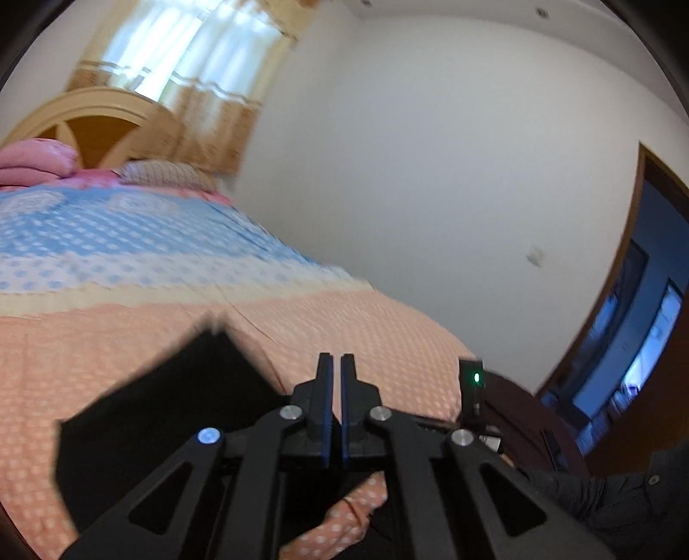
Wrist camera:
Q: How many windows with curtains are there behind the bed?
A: There is one window with curtains.
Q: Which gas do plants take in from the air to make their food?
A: Carbon dioxide
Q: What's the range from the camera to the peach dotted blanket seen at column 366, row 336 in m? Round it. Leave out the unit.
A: 0.5
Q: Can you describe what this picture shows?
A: A dark gripper is in front of a bed with a blue, white and peach dotted cover, where a blurry black cloth-like item is visible, in a white-walled bedroom with a curtained window and an open doorway.
